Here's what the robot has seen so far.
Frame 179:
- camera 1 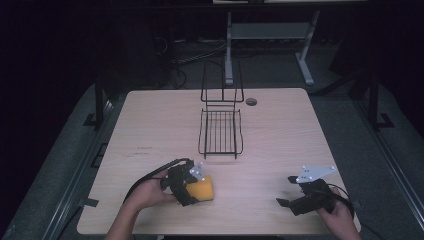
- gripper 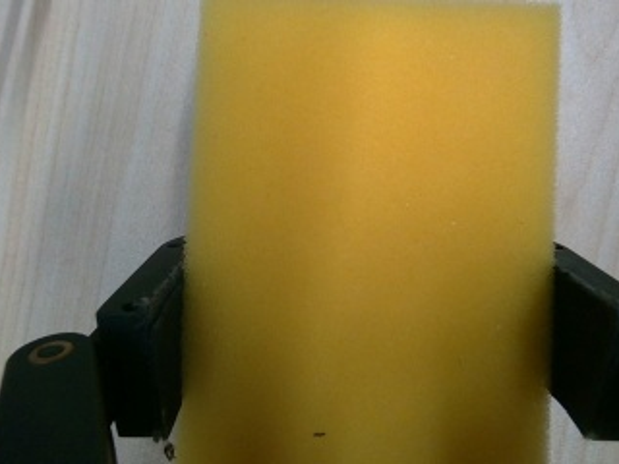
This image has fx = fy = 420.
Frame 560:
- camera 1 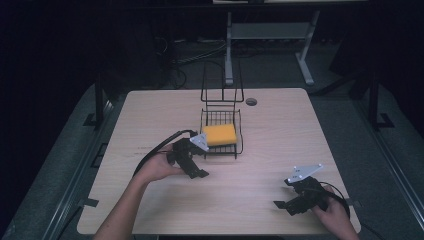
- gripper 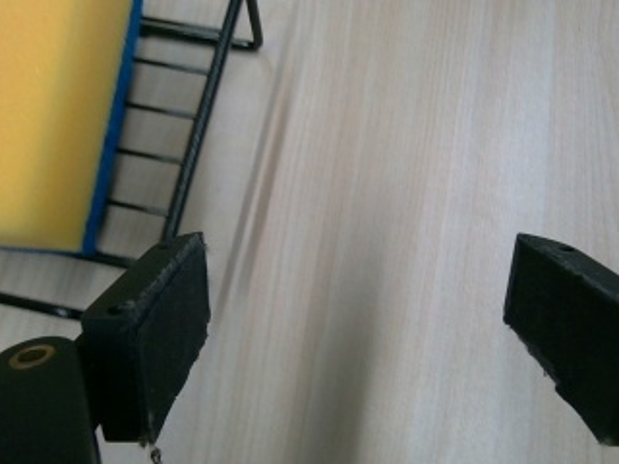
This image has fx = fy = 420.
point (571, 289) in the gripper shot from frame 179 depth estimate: 7 cm
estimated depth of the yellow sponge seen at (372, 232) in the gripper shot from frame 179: 7 cm
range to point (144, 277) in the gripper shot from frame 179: 8 cm
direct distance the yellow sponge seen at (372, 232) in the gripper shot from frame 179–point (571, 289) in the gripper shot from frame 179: 4 cm
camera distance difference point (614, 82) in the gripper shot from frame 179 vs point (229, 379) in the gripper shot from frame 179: 4 cm
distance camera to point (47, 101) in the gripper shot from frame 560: 11 cm
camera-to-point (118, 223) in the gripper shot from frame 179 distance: 12 cm
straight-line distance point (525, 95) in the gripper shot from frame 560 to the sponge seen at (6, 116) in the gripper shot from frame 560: 19 cm
